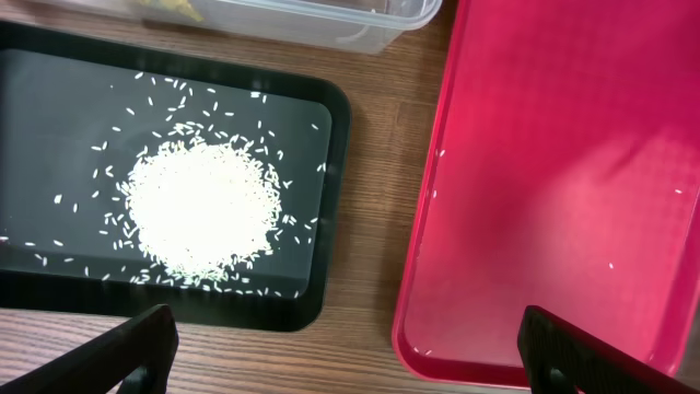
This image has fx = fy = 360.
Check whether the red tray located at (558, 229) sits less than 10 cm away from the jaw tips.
Nope

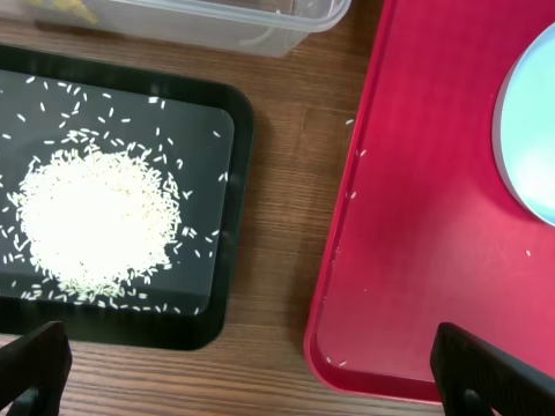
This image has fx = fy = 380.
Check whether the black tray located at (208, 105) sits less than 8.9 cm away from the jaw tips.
Nope

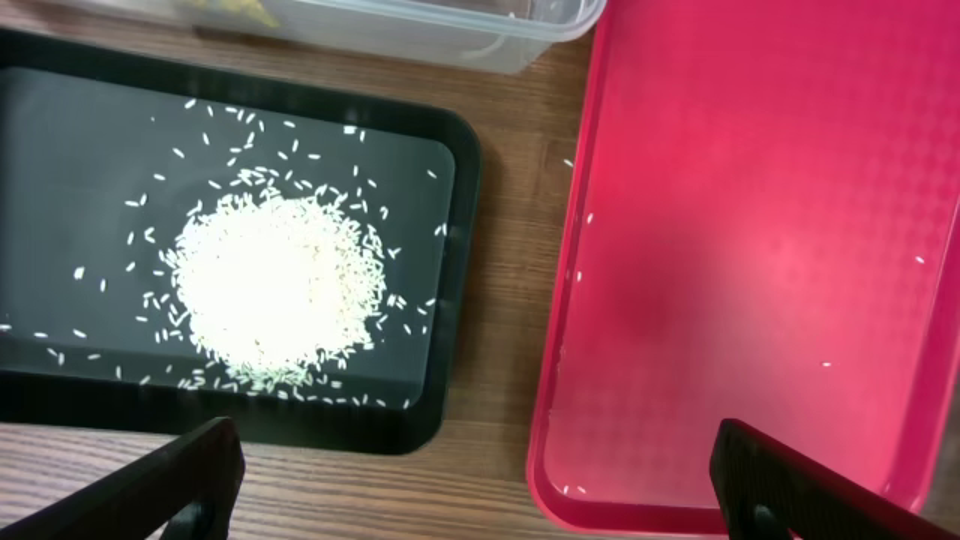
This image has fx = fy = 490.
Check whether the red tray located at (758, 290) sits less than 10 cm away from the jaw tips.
Nope

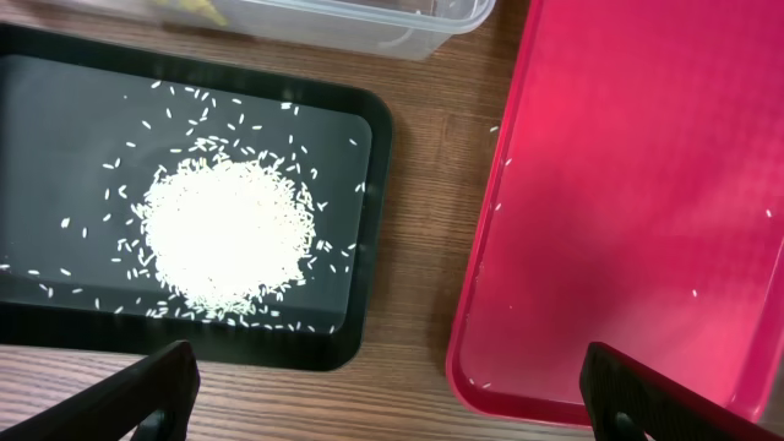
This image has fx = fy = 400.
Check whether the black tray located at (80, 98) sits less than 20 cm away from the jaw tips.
Nope

